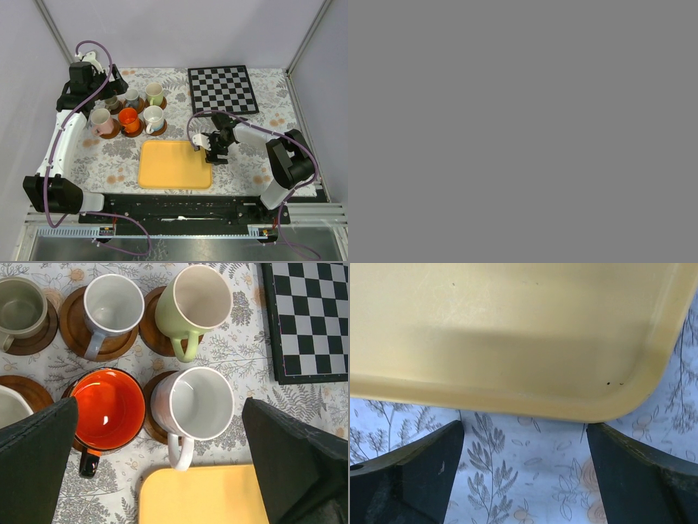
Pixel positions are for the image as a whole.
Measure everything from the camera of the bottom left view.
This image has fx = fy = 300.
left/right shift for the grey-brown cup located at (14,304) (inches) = left: 7.4
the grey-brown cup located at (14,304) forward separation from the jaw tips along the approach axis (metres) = 0.220
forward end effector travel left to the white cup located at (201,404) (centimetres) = 16.0
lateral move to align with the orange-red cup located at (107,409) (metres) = left: 0.075
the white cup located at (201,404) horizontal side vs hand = right
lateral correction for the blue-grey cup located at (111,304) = left
